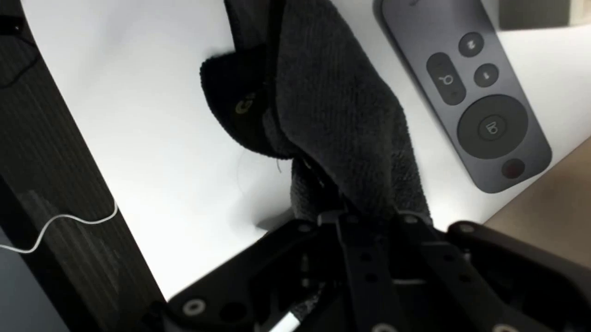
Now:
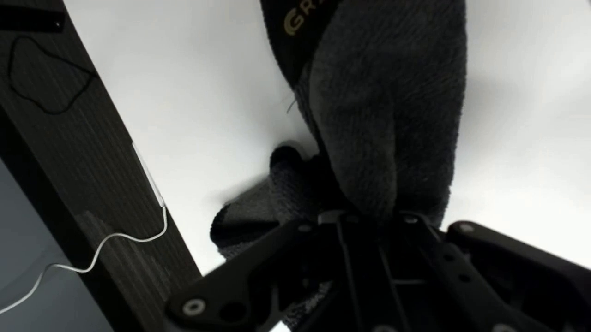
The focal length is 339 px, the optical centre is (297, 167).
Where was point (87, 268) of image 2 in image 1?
[29, 249]
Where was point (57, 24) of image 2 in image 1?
[16, 27]
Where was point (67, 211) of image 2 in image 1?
[9, 190]
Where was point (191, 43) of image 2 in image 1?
[138, 74]
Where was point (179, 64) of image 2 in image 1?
[127, 89]
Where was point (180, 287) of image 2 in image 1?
[129, 269]
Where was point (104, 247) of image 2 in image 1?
[49, 228]
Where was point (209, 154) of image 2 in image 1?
[151, 161]
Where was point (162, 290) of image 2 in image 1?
[110, 272]
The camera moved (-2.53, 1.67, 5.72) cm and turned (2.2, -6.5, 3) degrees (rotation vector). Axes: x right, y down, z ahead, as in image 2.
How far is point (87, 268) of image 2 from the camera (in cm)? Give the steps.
In image 1: (29, 249)
Lens distortion: small
Without the rotation = (29, 249) rotated by (-2.2, 6.5, -3) degrees = (89, 268)
Disparity in x = 89 - 87 = 2 px, too small to triangulate
Depth ≈ 123.6 cm
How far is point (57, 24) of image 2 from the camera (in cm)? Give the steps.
In image 1: (16, 27)
Lens distortion: small
Without the rotation = (16, 27) rotated by (-2.2, 6.5, -3) degrees = (73, 65)
Disparity in y = 65 - 24 = 41 px
Pixels from centre = 65 - 167 = -102 px
Depth = (focal length · move down - pixels from centre · move ahead) / disparity = (339 · 1.67 - (-102) · 5.72) / 41 = (566.13 - (-583.44)) / 41 = 1149.57 / 41 = 28.0 cm
